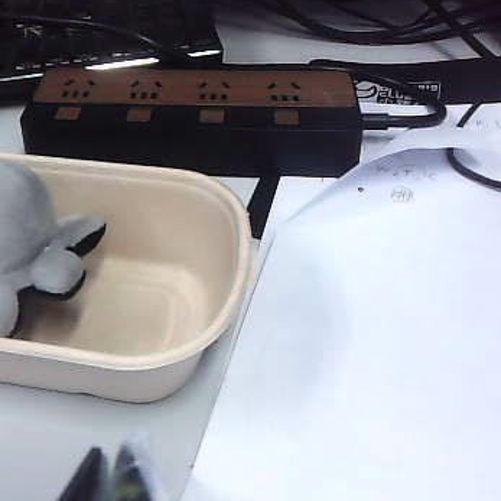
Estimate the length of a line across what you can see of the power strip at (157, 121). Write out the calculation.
Real size ≈ 19.2 cm
Opposite edges: (20, 121), (360, 121)
Apparent size = 360 - 20 = 340 px
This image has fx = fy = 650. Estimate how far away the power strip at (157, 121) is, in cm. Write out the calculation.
Depth = focal length · real size / apparent size = 650 · 19.2 / 340 = 36.7 cm
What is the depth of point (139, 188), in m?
0.306
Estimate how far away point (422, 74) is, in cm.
45.8
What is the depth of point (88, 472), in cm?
23.9
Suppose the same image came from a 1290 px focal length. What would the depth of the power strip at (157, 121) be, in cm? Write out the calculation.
Depth = focal length · real size / apparent size = 1290 · 19.2 / 340 = 72.8 cm
